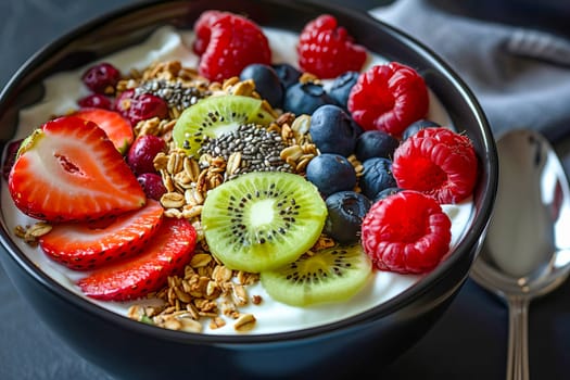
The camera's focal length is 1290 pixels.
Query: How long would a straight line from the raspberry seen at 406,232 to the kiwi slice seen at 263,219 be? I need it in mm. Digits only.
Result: 42
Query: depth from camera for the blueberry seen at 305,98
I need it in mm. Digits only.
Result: 410
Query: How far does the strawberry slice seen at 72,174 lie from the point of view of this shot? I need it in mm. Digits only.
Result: 376
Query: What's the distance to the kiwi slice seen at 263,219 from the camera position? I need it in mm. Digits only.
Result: 372
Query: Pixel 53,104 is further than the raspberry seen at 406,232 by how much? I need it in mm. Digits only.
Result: 59
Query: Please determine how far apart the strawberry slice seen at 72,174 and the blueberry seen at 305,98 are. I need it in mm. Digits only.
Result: 81
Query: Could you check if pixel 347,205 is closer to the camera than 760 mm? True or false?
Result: true
